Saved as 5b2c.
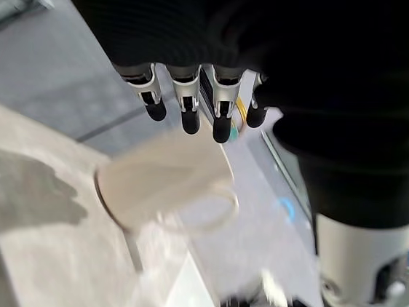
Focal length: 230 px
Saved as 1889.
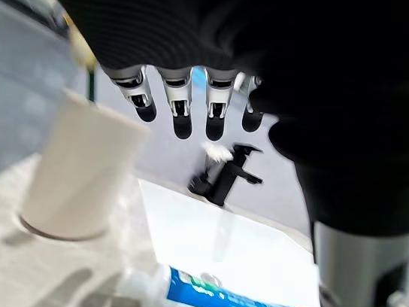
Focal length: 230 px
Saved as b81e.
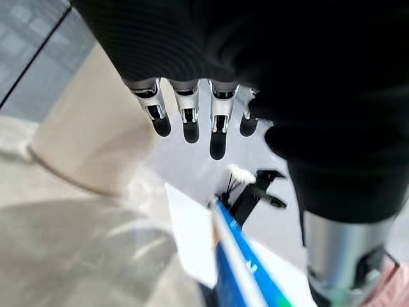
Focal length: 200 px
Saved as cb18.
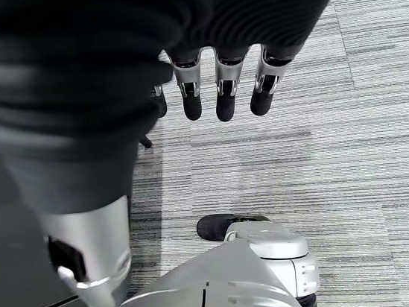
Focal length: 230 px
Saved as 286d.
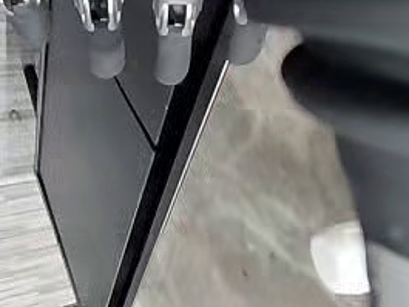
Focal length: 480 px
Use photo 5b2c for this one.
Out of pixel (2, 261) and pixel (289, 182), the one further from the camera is pixel (289, 182).
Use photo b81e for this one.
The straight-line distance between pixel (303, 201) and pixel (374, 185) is 2.1 centimetres.
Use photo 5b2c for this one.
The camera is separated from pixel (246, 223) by 54.8 centimetres.
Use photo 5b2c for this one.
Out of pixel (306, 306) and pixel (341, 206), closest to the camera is pixel (341, 206).
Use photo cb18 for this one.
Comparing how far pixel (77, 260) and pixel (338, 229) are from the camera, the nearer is pixel (77, 260).
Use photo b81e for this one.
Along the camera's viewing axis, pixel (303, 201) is 7.1 centimetres out.
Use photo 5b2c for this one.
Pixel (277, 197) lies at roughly 56.7 centimetres from the camera.
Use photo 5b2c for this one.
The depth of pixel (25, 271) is 8.6 centimetres.
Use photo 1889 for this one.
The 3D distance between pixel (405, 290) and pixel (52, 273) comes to 19.4 centimetres.
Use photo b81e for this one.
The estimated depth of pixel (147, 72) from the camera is 7.8 centimetres.
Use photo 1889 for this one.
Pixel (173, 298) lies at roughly 15.2 centimetres from the camera.
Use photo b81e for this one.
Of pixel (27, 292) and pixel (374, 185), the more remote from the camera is pixel (27, 292).
